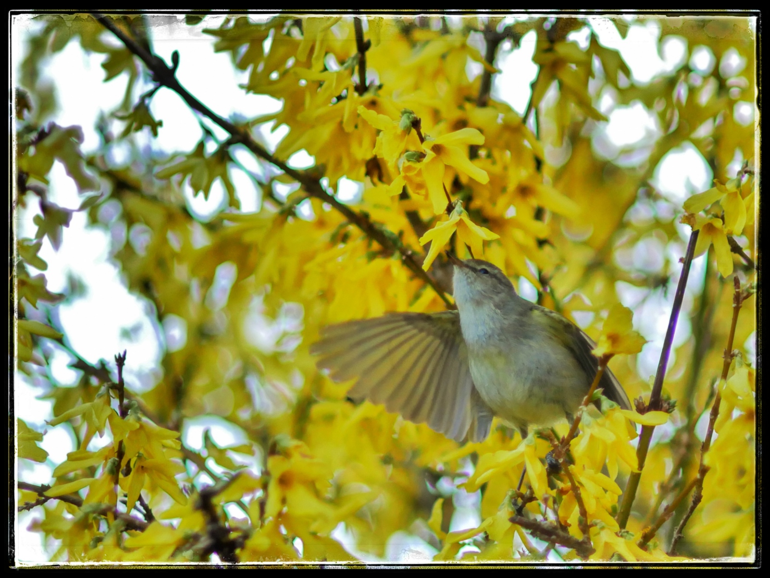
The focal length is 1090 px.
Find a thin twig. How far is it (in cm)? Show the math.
Location: (261, 152)
Edge pixels: (95, 17), (452, 304)
Size in the image = √((452 - 95)² + (304 - 17)²) = 458 px
Real size ≈ 19.5 cm
Distance from the camera = focal length × real size / size in the image = 1090 × 19.5 / 458 = 46.4 cm
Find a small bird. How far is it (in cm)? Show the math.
Location: (469, 359)
Edge pixels: (310, 350), (608, 368)
Size in the image = √((608 - 310)² + (368 - 350)²) = 299 px
Real size ≈ 13.0 cm
Distance from the camera = focal length × real size / size in the image = 1090 × 13.0 / 299 = 47.4 cm
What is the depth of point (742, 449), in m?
0.441
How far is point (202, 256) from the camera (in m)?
0.493
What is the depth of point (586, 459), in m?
0.410
